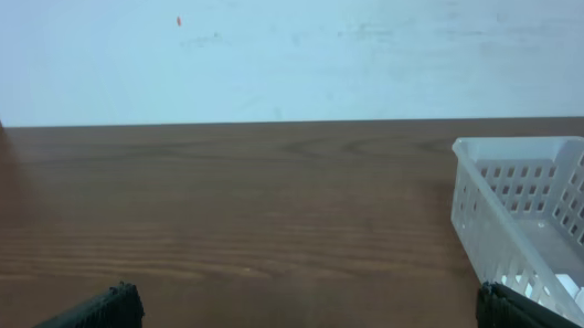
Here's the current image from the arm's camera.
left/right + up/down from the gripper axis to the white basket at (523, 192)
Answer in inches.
To center the white basket at (523, 192) on the tool axis, the gripper moves 8.7 in to the right and 4.0 in down.
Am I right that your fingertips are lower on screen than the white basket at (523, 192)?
Yes.
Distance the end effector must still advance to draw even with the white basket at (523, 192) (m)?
The approach depth from the fingertips to the white basket at (523, 192) is about 0.246 m.
